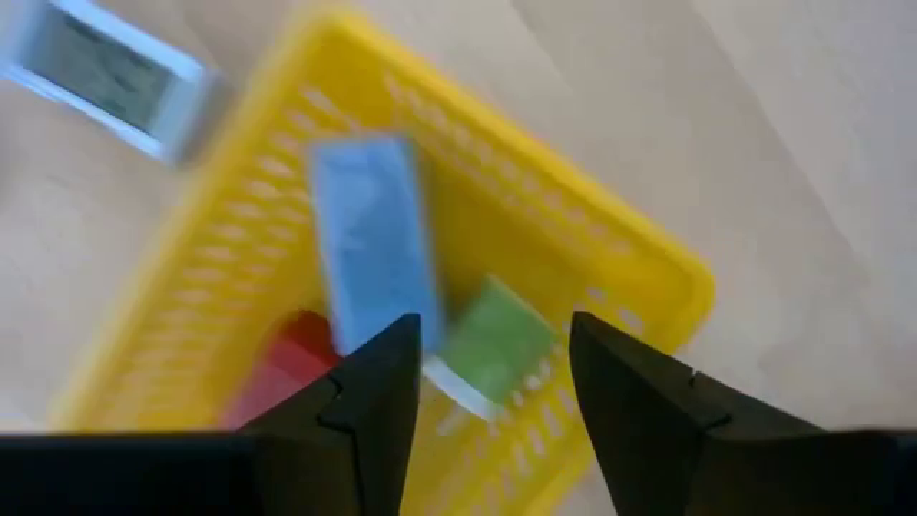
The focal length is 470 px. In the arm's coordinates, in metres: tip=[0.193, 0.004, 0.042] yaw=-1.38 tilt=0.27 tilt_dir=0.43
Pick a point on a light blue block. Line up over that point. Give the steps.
Light blue block: at (370, 237)
Spot straight below the gripper: (499, 313)
Offset right in the picture: about -0.032 m
Offset up in the picture: about 0.023 m
Picture right, in the arm's axes = (cos(yaw), sin(yaw)) = (cos(-1.38), sin(-1.38)) = (0.190, -0.982)
Picture up, in the arm's axes = (-sin(yaw), cos(yaw)) = (0.982, 0.190)
Move = offset right * picture right + offset up * picture up = -0.032 * (0.190, -0.982) + 0.023 * (0.982, 0.190) = (0.017, 0.036) m
New position = tip + move = (0.193, 0.004) + (0.017, 0.036) = (0.210, 0.040) m
Length of the move = sqrt(0.017^2 + 0.036^2) = 0.040 m
Already lined up (within 0.02 m)? 0.040 >= 0.02, so no
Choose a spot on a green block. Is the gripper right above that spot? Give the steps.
Green block: at (495, 341)
Spot straight below the gripper: (499, 313)
Offset right in the picture: about -0.002 m
Offset up in the picture: about -0.008 m
Picture right, in the arm's axes = (cos(yaw), sin(yaw)) = (cos(-1.38), sin(-1.38)) = (0.190, -0.982)
Picture up, in the arm's axes = (-sin(yaw), cos(yaw)) = (0.982, 0.190)
Move = offset right * picture right + offset up * picture up = -0.002 * (0.190, -0.982) + (-0.008) * (0.982, 0.190) = (-0.008, 0.000) m
New position = tip + move = (0.193, 0.004) + (-0.008, 0.000) = (0.185, 0.004) m
Length of the move = sqrt((-0.008)^2 + 0.000^2) = 0.008 m
Lined up (within 0.02 m)? 0.008 < 0.02, so yes
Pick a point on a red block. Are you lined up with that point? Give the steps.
Red block: at (290, 367)
Spot straight below the gripper: (499, 313)
Offset right in the picture: about -0.060 m
Offset up in the picture: about -0.016 m
Picture right, in the arm's axes = (cos(yaw), sin(yaw)) = (cos(-1.38), sin(-1.38)) = (0.190, -0.982)
Picture up, in the arm's axes = (-sin(yaw), cos(yaw)) = (0.982, 0.190)
Move = offset right * picture right + offset up * picture up = -0.060 * (0.190, -0.982) + (-0.016) * (0.982, 0.190) = (-0.027, 0.056) m
New position = tip + move = (0.193, 0.004) + (-0.027, 0.056) = (0.166, 0.060) m
Length of the move = sqrt((-0.027)^2 + 0.056^2) = 0.062 m
Lined up (within 0.02 m)? 0.062 >= 0.02, so no
